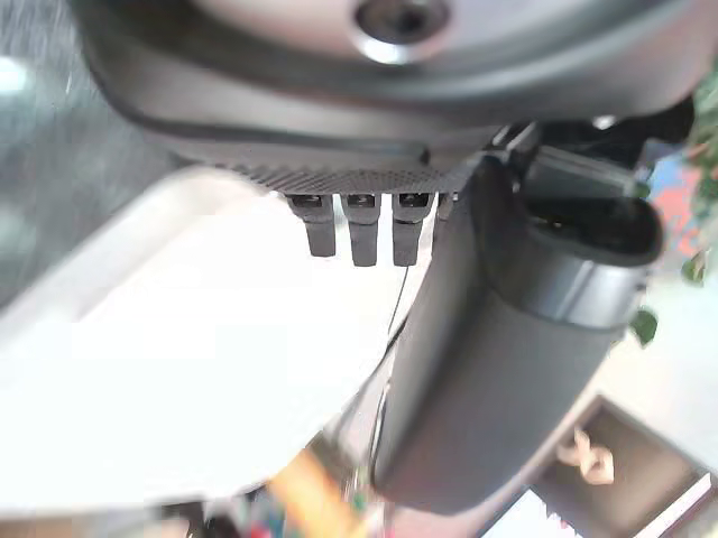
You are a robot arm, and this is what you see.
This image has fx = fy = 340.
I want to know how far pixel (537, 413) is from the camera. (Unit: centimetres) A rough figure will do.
Maybe 7 cm.
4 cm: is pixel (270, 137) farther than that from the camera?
Yes
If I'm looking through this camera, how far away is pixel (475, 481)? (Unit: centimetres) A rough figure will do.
About 9 cm from the camera.
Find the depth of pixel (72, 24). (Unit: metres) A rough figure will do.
Roughly 0.18 m from the viewpoint.
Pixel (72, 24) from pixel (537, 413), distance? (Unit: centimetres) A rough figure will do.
Somewhere around 28 cm.
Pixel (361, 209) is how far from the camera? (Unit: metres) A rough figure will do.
The camera is 0.14 m from pixel (361, 209).
